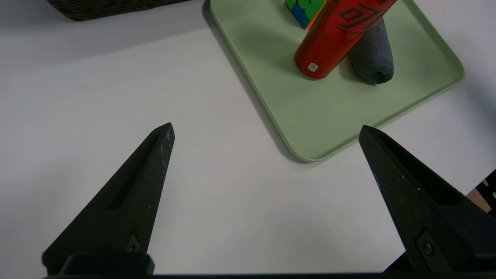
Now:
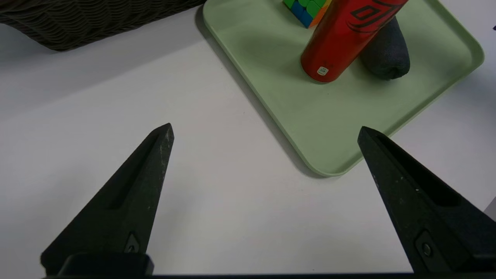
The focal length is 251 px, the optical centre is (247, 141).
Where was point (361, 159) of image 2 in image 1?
[339, 150]
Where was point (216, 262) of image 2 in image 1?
[195, 224]
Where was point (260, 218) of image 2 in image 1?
[241, 191]
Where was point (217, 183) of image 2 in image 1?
[205, 154]
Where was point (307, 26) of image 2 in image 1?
[304, 27]
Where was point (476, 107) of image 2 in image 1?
[451, 119]
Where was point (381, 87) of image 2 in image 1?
[366, 90]
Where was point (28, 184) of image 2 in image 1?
[32, 134]
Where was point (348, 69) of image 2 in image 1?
[337, 69]
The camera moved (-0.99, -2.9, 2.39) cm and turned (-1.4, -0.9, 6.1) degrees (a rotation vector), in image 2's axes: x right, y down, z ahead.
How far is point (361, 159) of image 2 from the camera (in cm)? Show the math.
Same point in image 1: (339, 150)
Lens distortion: small
With the camera's turn undone = (339, 150) rotated by (1.4, 0.9, -6.1) degrees = (344, 134)
Parallax in y = 134 - 159 = -25 px
Pixels from centre = 134 - 141 = -7 px
Depth = (focal length * move down - pixels from centre * move ahead) / parallax = (251 * (-2.9) - (-7) * 2.39) / (-25) = (-727.9 - (-16.73)) / (-25) = -711.17 / (-25) = 28.4 cm
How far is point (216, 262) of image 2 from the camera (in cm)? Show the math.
Same point in image 1: (195, 224)
Lens distortion: small
With the camera's turn undone = (195, 224) rotated by (1.4, 0.9, -6.1) degrees = (208, 222)
Parallax in y = 222 - 262 = -40 px
Pixels from centre = 222 - 141 = 81 px
Depth = (focal length * move down - pixels from centre * move ahead) / parallax = (251 * (-2.9) - 81 * 2.39) / (-40) = (-727.9 - 193.59) / (-40) = -921.49 / (-40) = 23.0 cm
